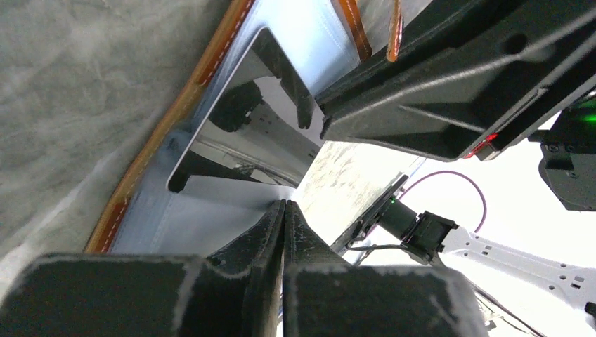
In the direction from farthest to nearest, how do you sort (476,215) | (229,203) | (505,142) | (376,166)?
(476,215) > (376,166) > (505,142) > (229,203)

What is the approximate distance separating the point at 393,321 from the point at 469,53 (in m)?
0.12

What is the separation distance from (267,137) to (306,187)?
105 mm

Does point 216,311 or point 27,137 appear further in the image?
point 27,137

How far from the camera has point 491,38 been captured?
11.6cm

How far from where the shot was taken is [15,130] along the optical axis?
0.207 feet

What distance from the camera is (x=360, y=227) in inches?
20.46

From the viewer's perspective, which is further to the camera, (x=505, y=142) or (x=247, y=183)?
(x=505, y=142)

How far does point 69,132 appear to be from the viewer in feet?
0.23

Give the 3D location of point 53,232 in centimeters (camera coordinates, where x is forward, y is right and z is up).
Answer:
(8.3, -6.8, -1.7)

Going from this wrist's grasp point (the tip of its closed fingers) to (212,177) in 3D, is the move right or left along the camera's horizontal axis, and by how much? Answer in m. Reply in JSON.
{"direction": "left", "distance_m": 0.024}

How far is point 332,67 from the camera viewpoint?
0.14 metres

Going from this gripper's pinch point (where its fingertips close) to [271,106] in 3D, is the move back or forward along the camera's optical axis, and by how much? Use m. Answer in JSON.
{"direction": "back", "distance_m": 0.036}

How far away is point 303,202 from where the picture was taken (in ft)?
0.77

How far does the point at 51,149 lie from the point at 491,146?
178 mm

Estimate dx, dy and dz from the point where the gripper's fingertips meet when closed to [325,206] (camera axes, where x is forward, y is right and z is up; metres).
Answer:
(0.142, 0.033, -0.017)

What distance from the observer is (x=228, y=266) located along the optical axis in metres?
0.07

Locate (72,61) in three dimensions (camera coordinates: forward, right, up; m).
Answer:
(0.064, -0.048, 0.023)

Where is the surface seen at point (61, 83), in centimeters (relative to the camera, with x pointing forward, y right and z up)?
(6.5, -5.1, 1.9)

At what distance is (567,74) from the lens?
12.9cm

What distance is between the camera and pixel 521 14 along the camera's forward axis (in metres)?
0.11

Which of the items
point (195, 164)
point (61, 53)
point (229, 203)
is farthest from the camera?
point (229, 203)

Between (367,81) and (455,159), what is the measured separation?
67 millimetres

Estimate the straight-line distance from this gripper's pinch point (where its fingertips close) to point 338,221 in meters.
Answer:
0.25

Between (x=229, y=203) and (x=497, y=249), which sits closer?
(x=229, y=203)

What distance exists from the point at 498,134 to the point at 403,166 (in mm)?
400
